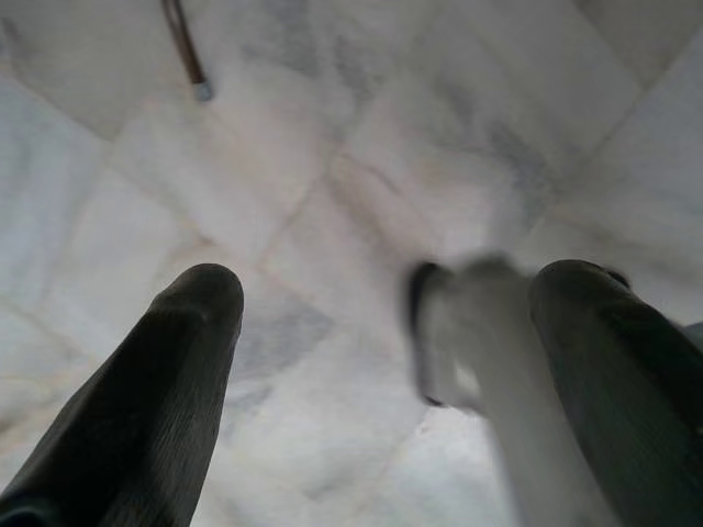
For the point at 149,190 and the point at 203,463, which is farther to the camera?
the point at 149,190

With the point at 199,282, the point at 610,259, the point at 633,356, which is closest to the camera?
the point at 633,356

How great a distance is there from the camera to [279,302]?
61.2cm

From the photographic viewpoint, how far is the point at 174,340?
6.9cm

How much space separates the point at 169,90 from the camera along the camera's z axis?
595mm

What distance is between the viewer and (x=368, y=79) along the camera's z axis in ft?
1.904

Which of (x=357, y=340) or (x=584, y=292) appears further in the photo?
(x=357, y=340)

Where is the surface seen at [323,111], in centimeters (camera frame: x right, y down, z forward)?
(-4.1, -19.9, 58.7)

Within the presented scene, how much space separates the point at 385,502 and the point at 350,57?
607 millimetres

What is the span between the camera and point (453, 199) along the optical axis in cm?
58.9

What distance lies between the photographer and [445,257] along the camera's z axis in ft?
1.953

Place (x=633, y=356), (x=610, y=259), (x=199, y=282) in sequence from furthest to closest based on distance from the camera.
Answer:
(x=610, y=259), (x=199, y=282), (x=633, y=356)

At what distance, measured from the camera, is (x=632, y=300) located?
8.0 centimetres

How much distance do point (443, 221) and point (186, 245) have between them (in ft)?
1.148

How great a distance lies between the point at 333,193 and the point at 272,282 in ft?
0.478

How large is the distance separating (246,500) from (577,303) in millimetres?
675

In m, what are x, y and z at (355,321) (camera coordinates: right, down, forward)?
(0.000, 0.079, 0.608)

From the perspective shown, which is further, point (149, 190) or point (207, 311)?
point (149, 190)

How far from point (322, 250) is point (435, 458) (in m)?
0.327

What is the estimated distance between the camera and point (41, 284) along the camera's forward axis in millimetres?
630

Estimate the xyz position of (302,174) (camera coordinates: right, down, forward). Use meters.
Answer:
(-0.070, -0.118, 0.596)

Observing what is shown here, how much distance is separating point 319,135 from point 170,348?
0.553 meters

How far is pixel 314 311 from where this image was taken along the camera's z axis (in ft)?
2.002
